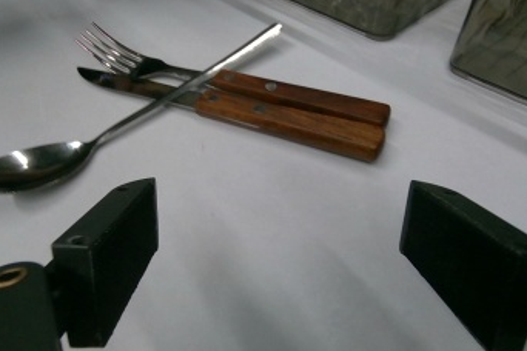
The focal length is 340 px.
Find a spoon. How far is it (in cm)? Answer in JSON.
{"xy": [31, 168], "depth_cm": 16.4}
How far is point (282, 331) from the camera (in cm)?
11.1
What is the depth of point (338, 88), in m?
0.18
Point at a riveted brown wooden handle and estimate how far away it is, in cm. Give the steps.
Position in the image: (279, 93)
Edge pixels: (213, 79), (388, 116)
Apparent size = √((388 - 213)² + (116 - 79)²) = 179 px
True size ≈ 9.5 cm
Distance from the camera = focal length · true size / apparent size = 340 · 9.5 / 179 = 18.0 cm
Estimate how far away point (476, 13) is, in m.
0.16
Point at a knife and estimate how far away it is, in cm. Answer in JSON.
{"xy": [349, 137], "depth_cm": 14.9}
